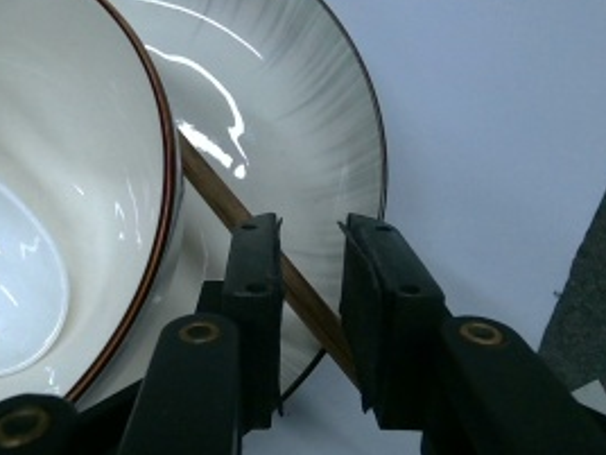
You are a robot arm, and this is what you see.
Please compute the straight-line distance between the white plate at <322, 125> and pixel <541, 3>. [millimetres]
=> 112 millimetres
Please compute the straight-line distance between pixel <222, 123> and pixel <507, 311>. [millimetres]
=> 112 millimetres
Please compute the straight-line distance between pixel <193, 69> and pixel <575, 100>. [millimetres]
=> 139 millimetres
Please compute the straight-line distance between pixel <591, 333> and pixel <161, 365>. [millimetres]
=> 851 millimetres
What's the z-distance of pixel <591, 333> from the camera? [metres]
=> 0.769 metres
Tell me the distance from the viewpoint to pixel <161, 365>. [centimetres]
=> 6.3 centimetres
